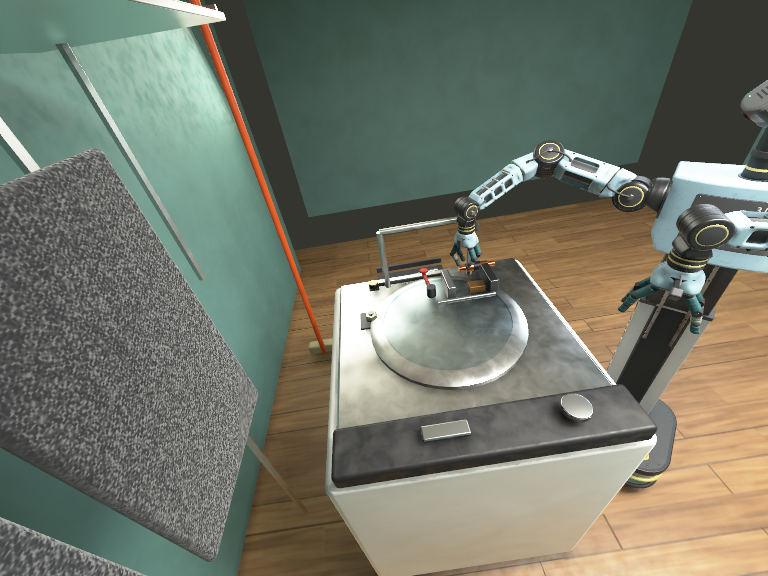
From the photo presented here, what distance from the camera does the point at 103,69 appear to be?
3.839 feet

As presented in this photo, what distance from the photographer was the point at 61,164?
1.321 ft

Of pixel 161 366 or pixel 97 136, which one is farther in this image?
pixel 97 136

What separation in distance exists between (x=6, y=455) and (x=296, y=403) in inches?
59.64

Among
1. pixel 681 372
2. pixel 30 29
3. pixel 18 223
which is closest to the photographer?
pixel 18 223

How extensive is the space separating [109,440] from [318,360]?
205.5 centimetres

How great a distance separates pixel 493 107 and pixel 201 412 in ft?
14.578

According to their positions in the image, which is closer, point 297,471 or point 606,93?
point 297,471

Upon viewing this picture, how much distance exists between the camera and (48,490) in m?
0.780

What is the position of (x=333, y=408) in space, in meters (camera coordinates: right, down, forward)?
(-0.154, 0.366, 0.972)

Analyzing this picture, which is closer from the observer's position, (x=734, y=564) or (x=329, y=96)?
(x=734, y=564)

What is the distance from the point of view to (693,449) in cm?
161.8

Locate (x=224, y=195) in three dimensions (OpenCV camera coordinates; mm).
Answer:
(-980, -568, 1963)

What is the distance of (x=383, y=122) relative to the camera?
3.898 m

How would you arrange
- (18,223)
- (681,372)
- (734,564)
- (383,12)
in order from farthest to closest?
(383,12), (681,372), (734,564), (18,223)

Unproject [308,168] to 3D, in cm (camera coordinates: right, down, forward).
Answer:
(-97.9, -154.9, 414.4)

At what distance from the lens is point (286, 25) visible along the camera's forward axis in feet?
10.746

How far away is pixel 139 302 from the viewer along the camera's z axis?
0.487 metres

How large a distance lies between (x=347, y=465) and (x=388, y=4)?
4136 mm

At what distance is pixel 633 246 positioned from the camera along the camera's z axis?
9.825 ft

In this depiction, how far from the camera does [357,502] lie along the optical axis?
0.839 m

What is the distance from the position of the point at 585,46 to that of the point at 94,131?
4.677 metres

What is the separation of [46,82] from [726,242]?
5.710 ft
